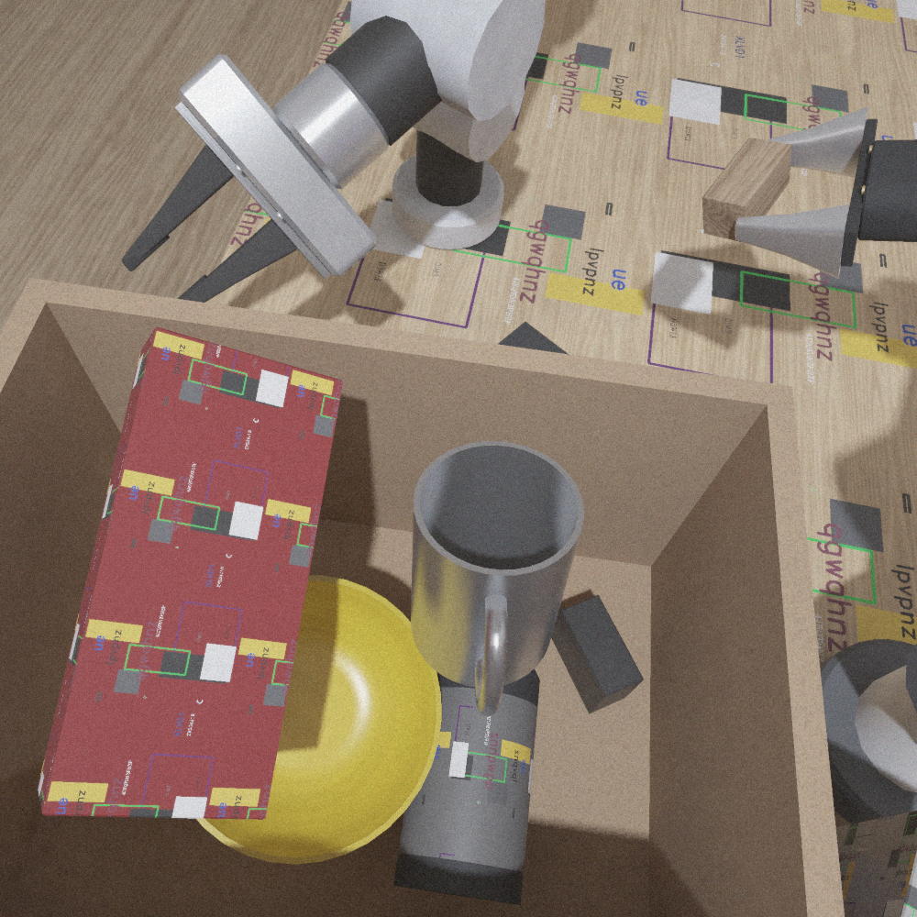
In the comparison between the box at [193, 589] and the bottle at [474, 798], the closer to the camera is the box.
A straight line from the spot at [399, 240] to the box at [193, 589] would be 49.5 centimeters long.
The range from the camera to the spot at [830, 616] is 59.1 centimeters.
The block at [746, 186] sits 45.3 centimeters from the camera.
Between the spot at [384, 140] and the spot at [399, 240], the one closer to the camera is the spot at [384, 140].
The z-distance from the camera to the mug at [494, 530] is 45.0 centimeters.
